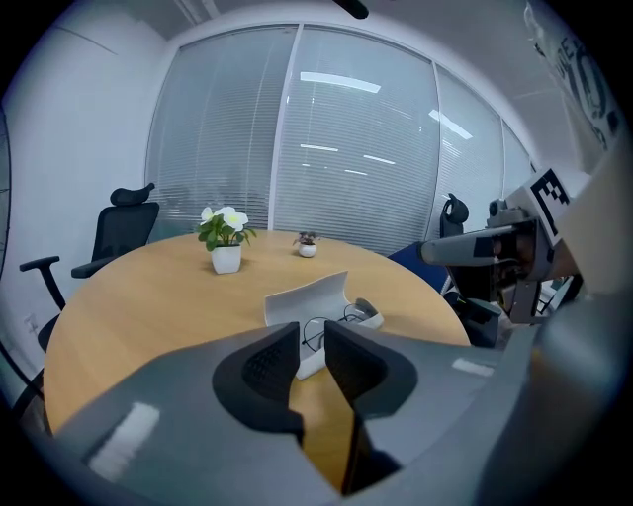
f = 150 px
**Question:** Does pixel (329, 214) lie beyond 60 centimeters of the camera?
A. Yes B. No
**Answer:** A

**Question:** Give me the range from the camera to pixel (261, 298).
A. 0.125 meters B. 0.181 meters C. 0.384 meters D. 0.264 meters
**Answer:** D

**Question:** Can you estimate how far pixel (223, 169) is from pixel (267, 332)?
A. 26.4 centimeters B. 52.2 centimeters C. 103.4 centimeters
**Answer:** C

